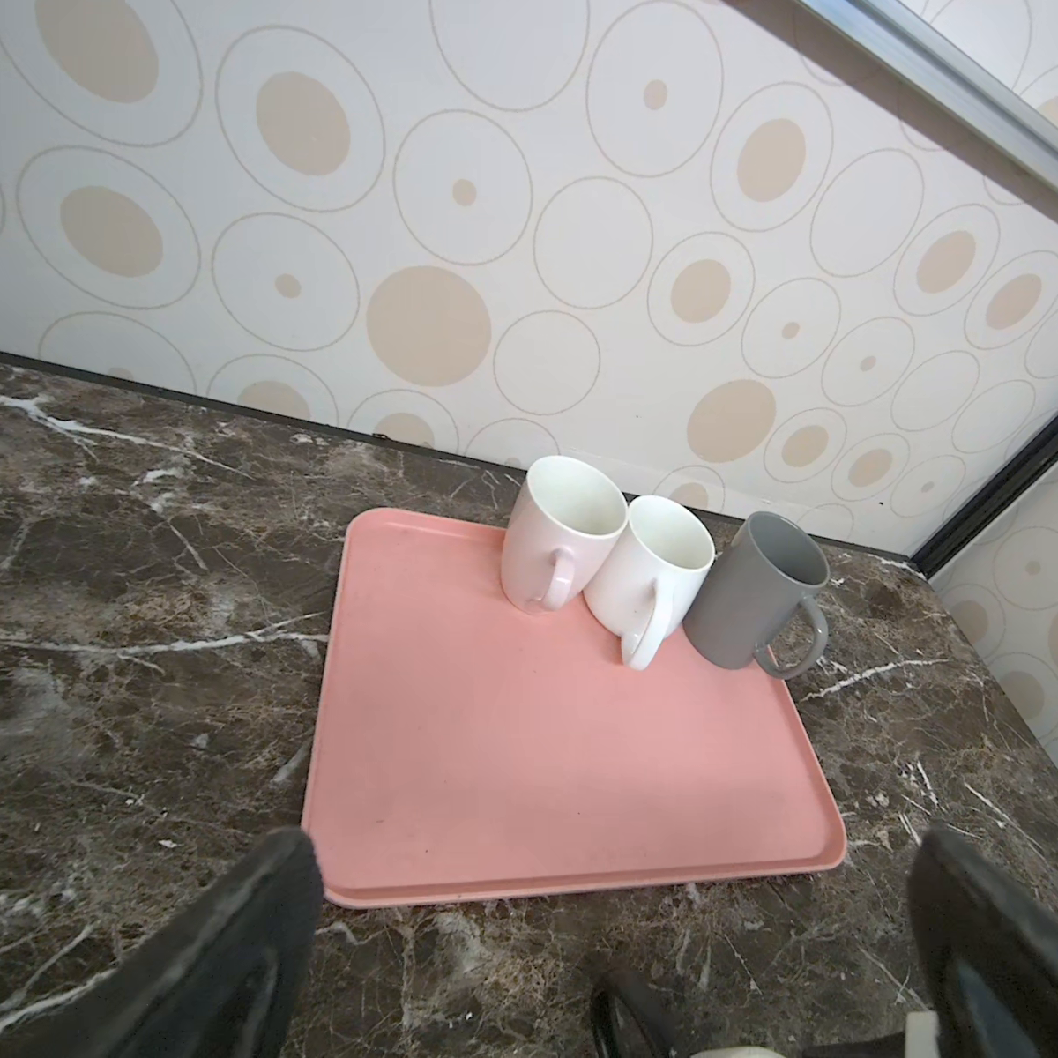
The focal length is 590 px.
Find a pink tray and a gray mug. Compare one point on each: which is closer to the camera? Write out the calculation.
Pink tray: pixel (516, 769), depth ≈ 38.4 cm
Gray mug: pixel (769, 578), depth ≈ 46.8 cm
Comparison: 38.4 < 46.8
Answer: pink tray
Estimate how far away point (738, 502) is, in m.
0.755
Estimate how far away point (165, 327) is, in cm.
47.2
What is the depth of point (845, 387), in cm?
66.8
